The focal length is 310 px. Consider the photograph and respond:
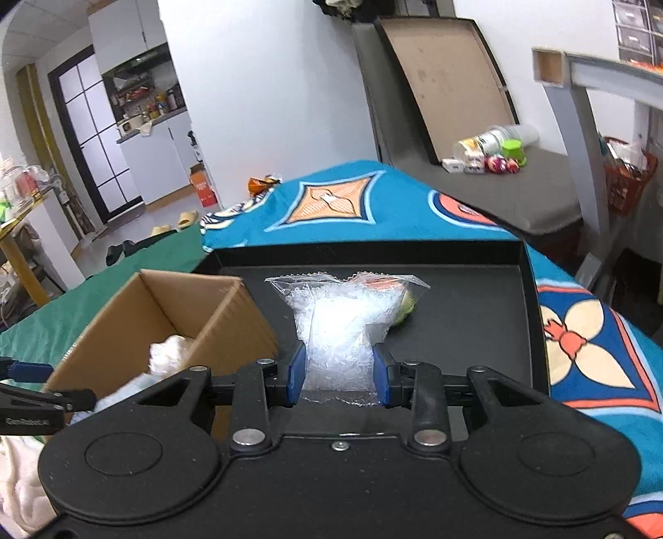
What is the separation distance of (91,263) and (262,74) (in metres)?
2.001

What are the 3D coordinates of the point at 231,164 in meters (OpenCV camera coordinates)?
(-0.591, -0.578, 1.524)

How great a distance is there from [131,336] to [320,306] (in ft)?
0.819

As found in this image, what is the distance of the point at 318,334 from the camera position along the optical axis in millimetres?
136

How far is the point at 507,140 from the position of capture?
2.025ft

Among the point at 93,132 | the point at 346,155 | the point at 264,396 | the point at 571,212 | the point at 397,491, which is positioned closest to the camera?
the point at 397,491

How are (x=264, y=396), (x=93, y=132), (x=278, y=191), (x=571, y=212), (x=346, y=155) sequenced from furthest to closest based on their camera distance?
(x=93, y=132), (x=346, y=155), (x=278, y=191), (x=571, y=212), (x=264, y=396)

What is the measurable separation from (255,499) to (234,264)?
0.425 metres

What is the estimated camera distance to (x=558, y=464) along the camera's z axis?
0.040 metres

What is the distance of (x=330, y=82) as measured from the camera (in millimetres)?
1415

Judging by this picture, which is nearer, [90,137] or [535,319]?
[535,319]

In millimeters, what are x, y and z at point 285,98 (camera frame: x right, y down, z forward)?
(-288, -897, 1398)

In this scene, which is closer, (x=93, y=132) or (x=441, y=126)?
(x=441, y=126)

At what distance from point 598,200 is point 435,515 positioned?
0.503 metres

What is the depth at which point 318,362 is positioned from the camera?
129 millimetres

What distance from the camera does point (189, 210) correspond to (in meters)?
2.120

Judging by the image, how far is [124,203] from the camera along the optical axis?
270.4 centimetres

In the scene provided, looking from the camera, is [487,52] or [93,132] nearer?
[487,52]

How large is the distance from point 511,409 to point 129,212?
139.53 inches

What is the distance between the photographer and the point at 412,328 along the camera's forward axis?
27.4cm

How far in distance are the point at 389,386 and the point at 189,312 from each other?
0.832 ft

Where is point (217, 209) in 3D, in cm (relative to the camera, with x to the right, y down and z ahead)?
(-83.5, -42.7, 195.1)

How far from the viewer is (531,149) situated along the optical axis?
2.224 ft
